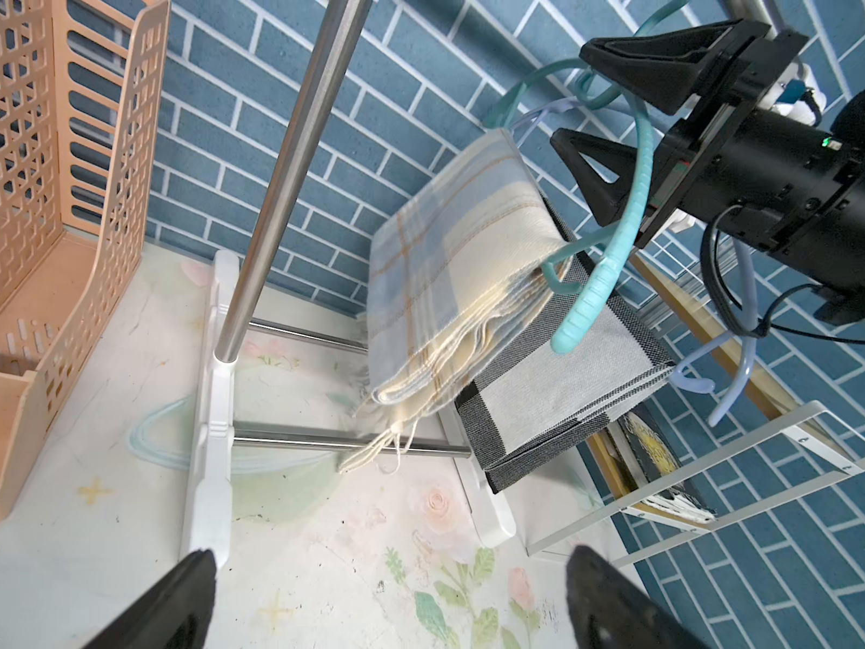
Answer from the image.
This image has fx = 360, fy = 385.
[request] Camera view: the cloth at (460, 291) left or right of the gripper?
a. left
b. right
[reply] b.
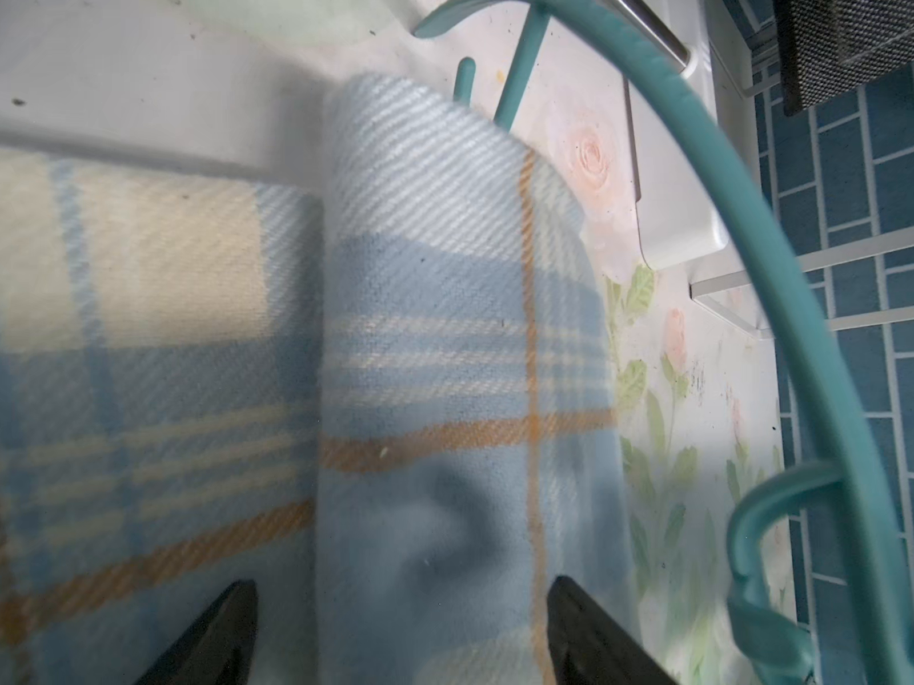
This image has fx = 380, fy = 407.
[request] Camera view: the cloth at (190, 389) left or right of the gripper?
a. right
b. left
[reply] b.
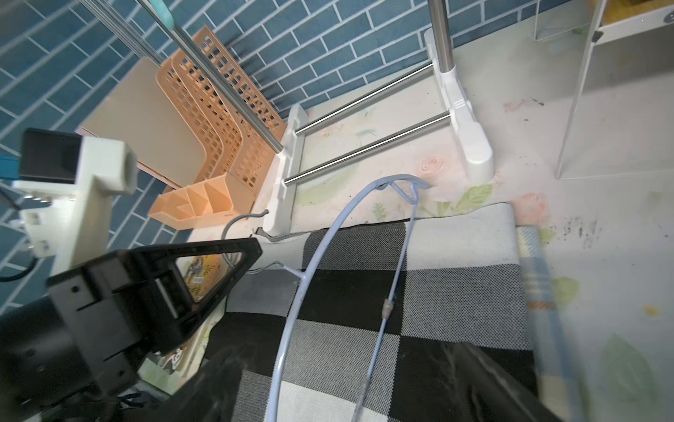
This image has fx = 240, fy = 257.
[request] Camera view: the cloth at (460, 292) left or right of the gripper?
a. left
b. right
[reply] b.
